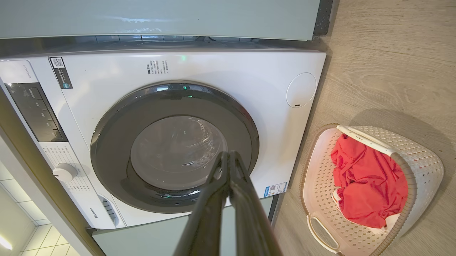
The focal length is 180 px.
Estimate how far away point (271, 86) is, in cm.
51.7
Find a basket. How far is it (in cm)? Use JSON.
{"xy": [357, 242], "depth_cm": 39.8}
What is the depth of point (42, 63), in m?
0.36
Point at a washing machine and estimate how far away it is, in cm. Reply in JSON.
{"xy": [133, 108], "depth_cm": 42.1}
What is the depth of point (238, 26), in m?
0.43
